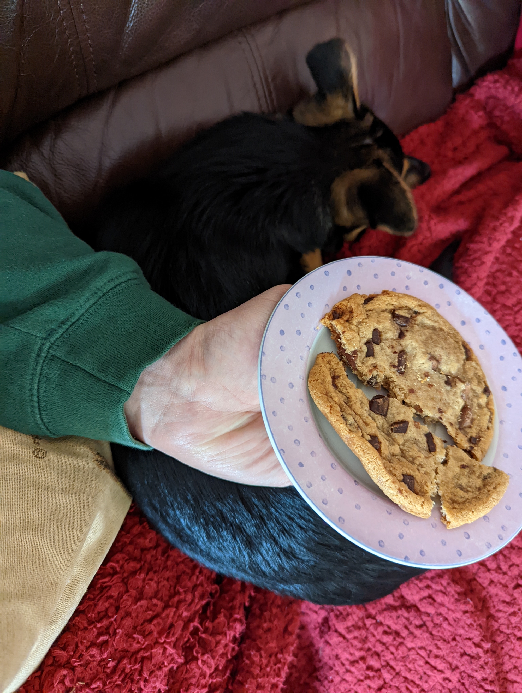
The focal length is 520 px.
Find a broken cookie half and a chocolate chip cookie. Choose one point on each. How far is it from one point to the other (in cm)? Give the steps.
Broken cookie half: at (403, 450), depth ≈ 26.4 cm
Chocolate chip cookie: at (416, 362), depth ≈ 28.7 cm
Offset across the image ≈ 4.6 cm
Depth offset = 28.7 - 26.4 = 2.3 cm
Distance = sqrt(offset across the image^2 + depth offset^2) = sqrt(4.6^2 + 2.3^2) = 5.1 cm
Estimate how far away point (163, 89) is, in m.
0.35
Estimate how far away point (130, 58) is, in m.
0.32
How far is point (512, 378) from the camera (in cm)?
29.5
